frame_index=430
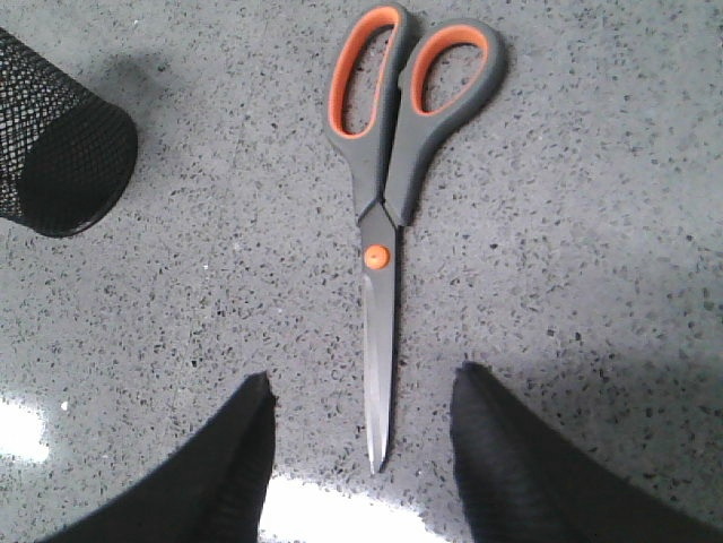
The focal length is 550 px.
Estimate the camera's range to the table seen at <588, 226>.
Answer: 0.206 m
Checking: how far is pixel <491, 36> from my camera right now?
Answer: 0.232 m
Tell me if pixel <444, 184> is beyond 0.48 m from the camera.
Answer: No
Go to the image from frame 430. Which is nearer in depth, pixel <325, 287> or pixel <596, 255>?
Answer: Pixel <596, 255>
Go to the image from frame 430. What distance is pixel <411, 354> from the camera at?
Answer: 0.215 m
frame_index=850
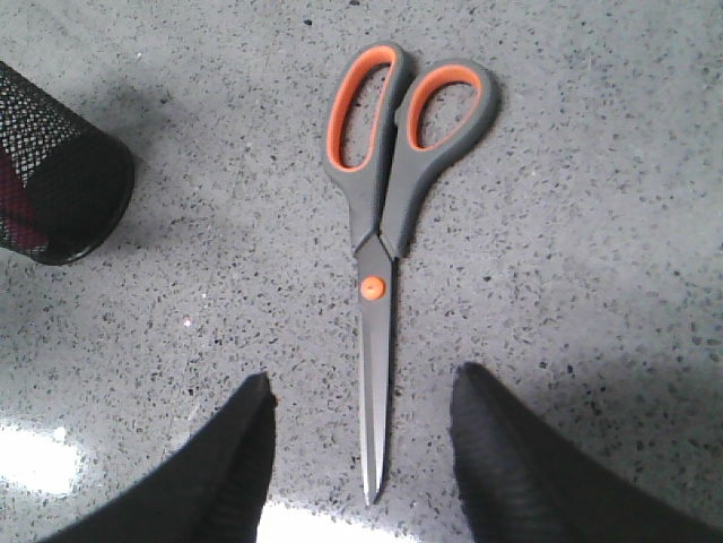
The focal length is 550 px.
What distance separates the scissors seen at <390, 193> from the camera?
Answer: 0.238 m
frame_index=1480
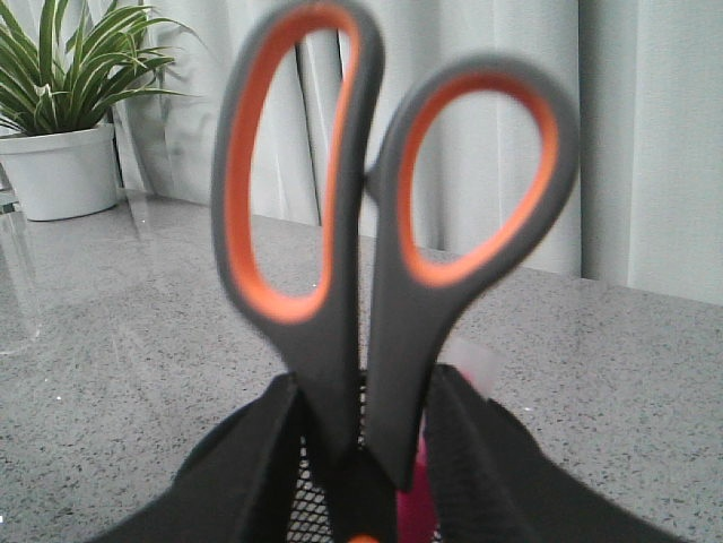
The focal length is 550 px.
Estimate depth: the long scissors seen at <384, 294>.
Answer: 0.100 m
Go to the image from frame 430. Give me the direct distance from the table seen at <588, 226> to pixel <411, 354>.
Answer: 0.081 m
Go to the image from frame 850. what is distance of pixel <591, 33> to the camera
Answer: 0.243 m
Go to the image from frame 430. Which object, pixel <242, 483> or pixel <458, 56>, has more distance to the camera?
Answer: Pixel <458, 56>
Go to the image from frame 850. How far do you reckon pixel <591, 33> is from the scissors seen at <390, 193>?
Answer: 0.112 m
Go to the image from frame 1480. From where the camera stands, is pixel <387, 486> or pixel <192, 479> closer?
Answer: Pixel <192, 479>
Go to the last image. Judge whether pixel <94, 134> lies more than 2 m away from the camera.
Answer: No
